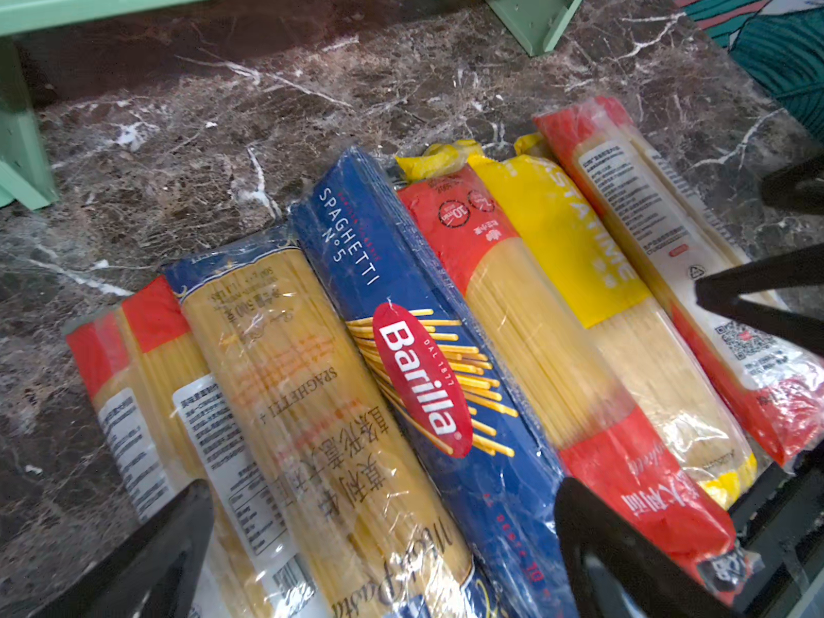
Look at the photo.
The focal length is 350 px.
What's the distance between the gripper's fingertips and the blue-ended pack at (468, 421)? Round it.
My estimate: 9 cm.
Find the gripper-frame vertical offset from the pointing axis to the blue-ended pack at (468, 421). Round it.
Shift 4 cm down.
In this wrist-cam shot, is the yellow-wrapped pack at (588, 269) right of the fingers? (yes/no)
yes
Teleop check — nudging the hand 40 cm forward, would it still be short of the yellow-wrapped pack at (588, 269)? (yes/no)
no
